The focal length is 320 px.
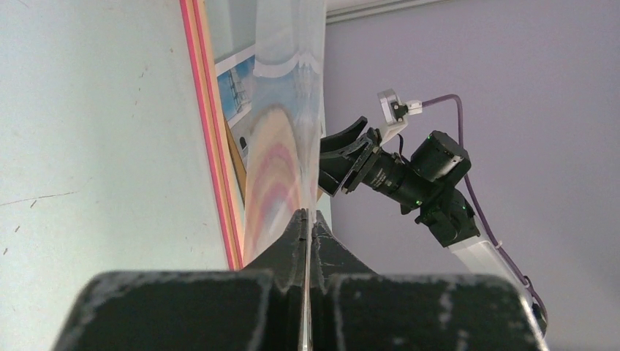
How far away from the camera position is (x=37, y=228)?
231 millimetres

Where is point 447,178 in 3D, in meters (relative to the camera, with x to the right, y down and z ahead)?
(0.193, 0.004, 0.446)

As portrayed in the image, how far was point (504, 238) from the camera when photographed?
0.86m

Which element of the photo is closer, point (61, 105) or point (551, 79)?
point (61, 105)

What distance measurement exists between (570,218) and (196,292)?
1034mm

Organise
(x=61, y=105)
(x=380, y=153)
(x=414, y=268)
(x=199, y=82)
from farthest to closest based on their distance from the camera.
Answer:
(x=414, y=268), (x=380, y=153), (x=199, y=82), (x=61, y=105)

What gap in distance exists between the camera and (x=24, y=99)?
226 millimetres

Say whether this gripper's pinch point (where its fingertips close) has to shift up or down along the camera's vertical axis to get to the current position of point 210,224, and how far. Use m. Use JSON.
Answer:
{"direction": "down", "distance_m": 0.046}

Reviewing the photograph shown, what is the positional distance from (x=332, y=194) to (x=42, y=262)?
1.070 feet

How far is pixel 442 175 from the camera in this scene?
0.45 m

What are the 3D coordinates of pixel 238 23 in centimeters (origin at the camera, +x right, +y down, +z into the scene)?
(-11.7, -24.1, 49.7)

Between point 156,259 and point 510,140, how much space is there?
858 millimetres

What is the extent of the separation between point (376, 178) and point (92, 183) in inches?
13.45

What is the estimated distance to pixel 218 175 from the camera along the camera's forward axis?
428 mm

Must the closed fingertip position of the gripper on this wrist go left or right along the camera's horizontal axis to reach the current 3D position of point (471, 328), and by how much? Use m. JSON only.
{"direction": "right", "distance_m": 0.017}

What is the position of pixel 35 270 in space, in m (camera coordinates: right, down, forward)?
(-0.203, 0.069, 0.229)

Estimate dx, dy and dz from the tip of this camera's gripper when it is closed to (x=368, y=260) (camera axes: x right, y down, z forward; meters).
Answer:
(0.178, 0.248, 0.843)

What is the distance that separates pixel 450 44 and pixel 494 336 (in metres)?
0.94

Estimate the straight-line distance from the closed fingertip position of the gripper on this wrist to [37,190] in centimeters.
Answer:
21.9

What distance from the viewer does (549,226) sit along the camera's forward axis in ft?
2.70

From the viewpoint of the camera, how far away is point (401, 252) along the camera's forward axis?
0.95m

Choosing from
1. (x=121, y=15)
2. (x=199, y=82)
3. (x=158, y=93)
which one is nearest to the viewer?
(x=121, y=15)

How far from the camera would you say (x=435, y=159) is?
43.2cm

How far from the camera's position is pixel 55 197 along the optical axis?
0.24 m

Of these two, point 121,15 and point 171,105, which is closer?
point 121,15

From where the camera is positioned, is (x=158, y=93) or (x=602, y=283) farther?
(x=602, y=283)

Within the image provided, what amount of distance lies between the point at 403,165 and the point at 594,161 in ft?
2.11
